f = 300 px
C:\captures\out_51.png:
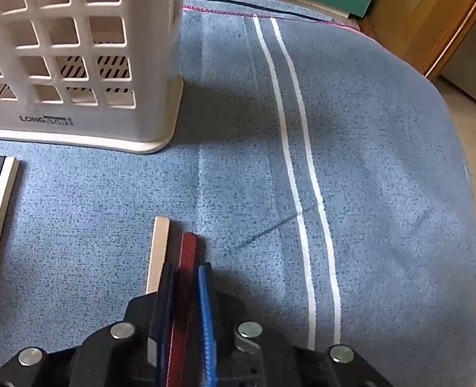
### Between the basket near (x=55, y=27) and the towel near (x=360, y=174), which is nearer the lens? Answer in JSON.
{"estimate": "basket"}

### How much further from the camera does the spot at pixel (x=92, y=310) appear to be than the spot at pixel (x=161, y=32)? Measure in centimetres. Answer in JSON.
{"estimate_cm": 2.2}

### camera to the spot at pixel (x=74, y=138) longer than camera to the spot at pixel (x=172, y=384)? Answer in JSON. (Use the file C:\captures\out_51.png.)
{"estimate": true}

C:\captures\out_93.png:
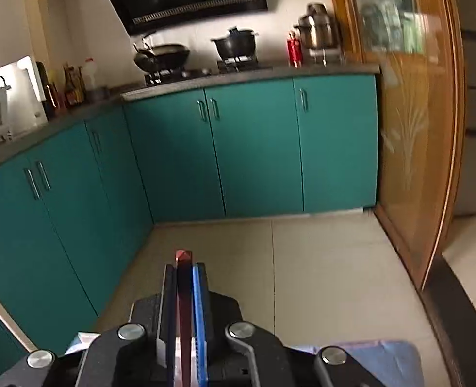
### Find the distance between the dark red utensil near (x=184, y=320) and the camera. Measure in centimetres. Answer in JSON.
{"estimate_cm": 11.6}

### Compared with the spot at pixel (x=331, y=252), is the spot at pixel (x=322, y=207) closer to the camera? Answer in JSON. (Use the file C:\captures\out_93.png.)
{"estimate": false}

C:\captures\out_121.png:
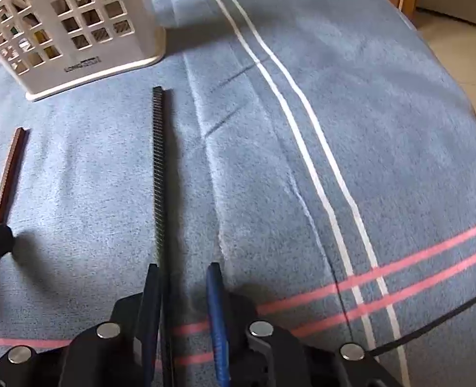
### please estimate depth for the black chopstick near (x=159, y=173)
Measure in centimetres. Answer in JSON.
{"estimate_cm": 16.9}

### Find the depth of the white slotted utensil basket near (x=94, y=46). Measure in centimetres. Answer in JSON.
{"estimate_cm": 19.4}

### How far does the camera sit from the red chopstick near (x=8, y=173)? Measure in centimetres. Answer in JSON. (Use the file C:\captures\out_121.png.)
{"estimate_cm": 17.5}

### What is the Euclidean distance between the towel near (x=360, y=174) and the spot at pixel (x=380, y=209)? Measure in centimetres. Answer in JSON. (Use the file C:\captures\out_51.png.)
{"estimate_cm": 2.4}

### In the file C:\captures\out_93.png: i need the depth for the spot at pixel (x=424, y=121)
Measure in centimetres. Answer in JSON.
{"estimate_cm": 95.6}

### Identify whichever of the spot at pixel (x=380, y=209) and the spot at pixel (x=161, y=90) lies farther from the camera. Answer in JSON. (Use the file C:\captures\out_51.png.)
{"estimate": "spot at pixel (x=380, y=209)"}

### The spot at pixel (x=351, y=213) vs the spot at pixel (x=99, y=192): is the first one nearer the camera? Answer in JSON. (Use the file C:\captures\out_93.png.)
{"estimate": false}

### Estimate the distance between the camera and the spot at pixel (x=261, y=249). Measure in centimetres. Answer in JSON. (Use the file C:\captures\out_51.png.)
{"estimate_cm": 14.2}

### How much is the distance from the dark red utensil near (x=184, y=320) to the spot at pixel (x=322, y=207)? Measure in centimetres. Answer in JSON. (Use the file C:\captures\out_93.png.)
{"estimate_cm": 157.4}

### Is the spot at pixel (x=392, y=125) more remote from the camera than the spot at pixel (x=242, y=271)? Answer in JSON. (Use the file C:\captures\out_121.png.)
{"estimate": true}

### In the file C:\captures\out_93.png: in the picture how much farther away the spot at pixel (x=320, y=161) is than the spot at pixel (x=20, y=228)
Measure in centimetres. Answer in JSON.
{"estimate_cm": 80.1}

